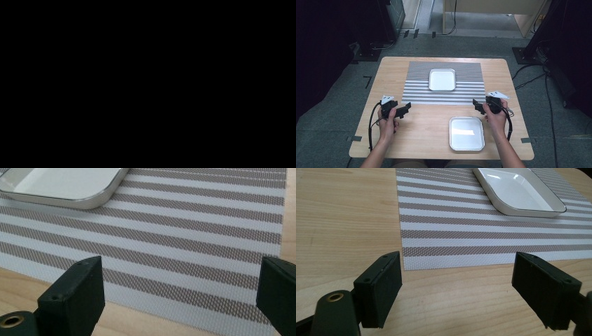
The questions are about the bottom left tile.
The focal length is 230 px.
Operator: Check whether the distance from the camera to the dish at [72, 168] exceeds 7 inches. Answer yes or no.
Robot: yes
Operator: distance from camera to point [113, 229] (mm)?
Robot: 216 millimeters from the camera.
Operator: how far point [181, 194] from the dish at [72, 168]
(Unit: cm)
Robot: 15.6 centimeters or so.
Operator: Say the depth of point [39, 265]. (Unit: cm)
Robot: I'd say 20.8 centimeters.
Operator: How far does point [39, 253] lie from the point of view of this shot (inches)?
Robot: Point [39, 253] sits about 8.5 inches away.
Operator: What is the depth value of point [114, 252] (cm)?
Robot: Looks like 19.9 centimeters.
